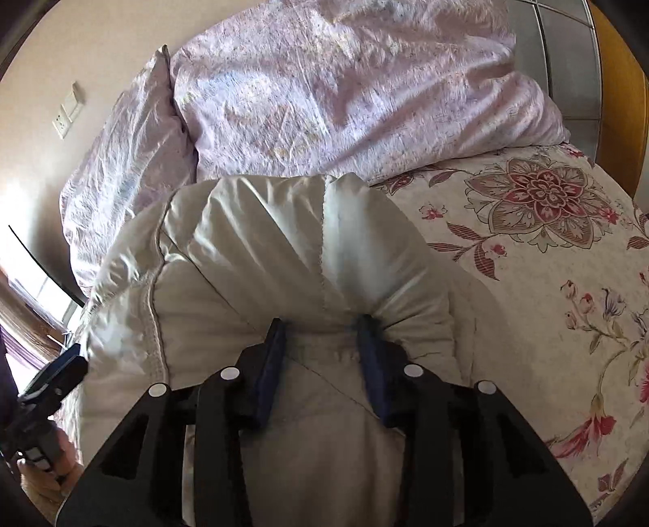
**Question:** Let me know the depth of the surface at <422, 285>.
A) 10cm B) 6cm
**Answer:** A)

**Question:** Let me know the depth of the jacket located at <252, 243>.
A) 12cm B) 7cm
**Answer:** A)

**Question:** Let me know the depth of the surface at <151, 313>.
A) 22cm B) 46cm C) 11cm
**Answer:** C)

**Question:** Let me know the depth of the surface at <510, 367>.
A) 6cm B) 20cm C) 3cm D) 11cm
**Answer:** D)

**Question:** Let me know the depth of the surface at <192, 71>.
A) 54cm B) 25cm
**Answer:** B)

**Question:** Let me know the depth of the surface at <157, 307>.
A) 2cm B) 6cm C) 3cm D) 11cm
**Answer:** D)

**Question:** For the surface at <145, 266> and the surface at <494, 289>, which is farther from the camera?
A) the surface at <494, 289> B) the surface at <145, 266>
**Answer:** A)

